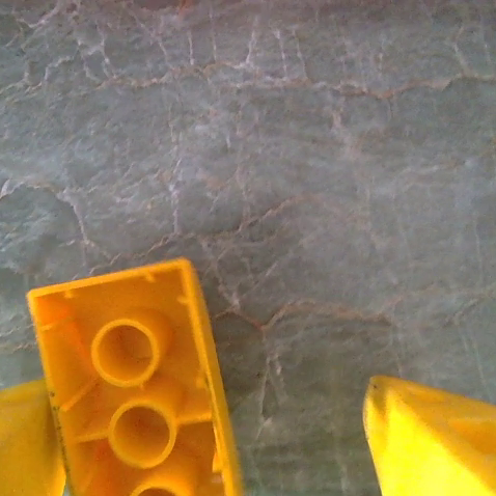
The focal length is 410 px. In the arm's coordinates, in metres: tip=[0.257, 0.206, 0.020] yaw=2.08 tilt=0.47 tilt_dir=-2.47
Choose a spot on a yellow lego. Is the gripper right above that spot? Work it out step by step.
Yellow lego: pixel (133, 382)
Going straight down, the gripper lands at: (221, 396)
Offset right in the picture ≈ -0.015 m
Offset up in the picture ≈ 0.007 m
Picture right, in the arm's axes = (cos(yaw), sin(yaw)) = (cos(2.08), sin(2.08)) = (-0.487, 0.873)
Picture up, in the arm's axes = (-sin(yaw), cos(yaw)) = (-0.873, -0.487)
Move = offset right × picture right + offset up × picture up = -0.015 × (-0.487, 0.873) + 0.007 × (-0.873, -0.487) = (0.001, -0.017) m
Target = tip + move = (0.257, 0.206) + (0.001, -0.017) = (0.258, 0.189) m
Distance to move = √(0.001² + (-0.017)²) = 0.017 m
Lined up (within 0.02 m)? 0.017 < 0.02, so yes
